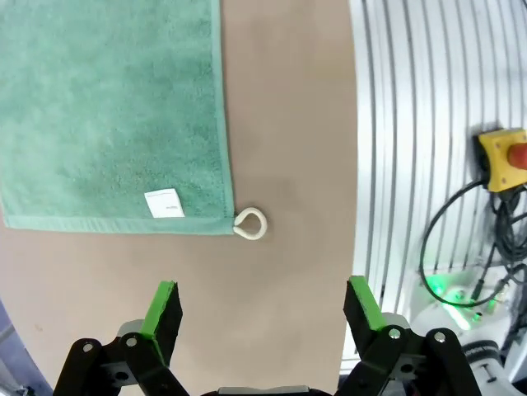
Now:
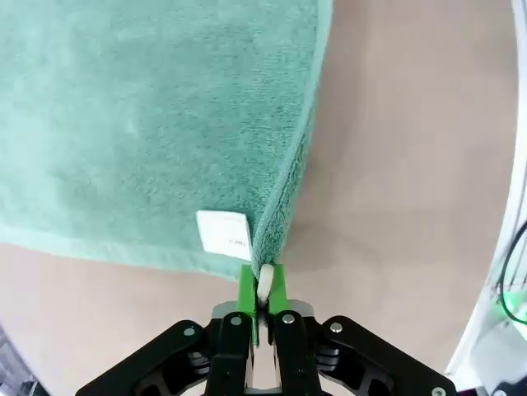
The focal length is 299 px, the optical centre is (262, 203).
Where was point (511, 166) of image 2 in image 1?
[353, 152]
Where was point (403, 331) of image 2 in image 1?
[294, 280]
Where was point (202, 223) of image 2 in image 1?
[148, 199]
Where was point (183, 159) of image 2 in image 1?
[138, 161]
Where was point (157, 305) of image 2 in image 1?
[125, 262]
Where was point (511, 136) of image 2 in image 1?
[349, 131]
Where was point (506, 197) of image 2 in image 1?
[353, 175]
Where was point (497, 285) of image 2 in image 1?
[419, 269]
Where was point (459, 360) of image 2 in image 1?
hidden
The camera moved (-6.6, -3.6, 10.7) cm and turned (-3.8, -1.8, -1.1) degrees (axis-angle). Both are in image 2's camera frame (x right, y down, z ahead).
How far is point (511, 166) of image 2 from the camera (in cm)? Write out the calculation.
Same point in image 1: (353, 152)
Lens distortion: too large to triangulate
Depth by eye ~ 13.8 cm
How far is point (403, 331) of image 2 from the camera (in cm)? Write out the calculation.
Same point in image 1: (294, 280)
Lens distortion: too large to triangulate
Depth by eye ~ 19.4 cm
